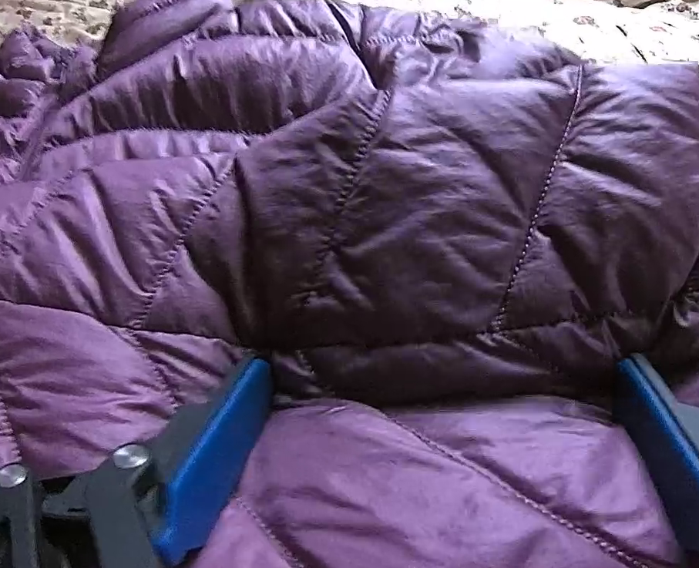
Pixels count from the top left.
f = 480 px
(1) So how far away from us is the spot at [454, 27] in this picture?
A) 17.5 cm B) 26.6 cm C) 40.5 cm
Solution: A
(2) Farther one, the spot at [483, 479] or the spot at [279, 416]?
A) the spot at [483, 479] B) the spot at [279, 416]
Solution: B
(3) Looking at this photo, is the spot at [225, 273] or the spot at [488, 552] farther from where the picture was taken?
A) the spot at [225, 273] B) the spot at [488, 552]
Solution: A
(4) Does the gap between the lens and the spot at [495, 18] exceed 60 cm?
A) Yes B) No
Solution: B
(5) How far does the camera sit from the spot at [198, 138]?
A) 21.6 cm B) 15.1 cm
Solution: B
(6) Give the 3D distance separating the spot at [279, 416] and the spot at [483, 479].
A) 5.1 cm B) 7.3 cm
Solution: A
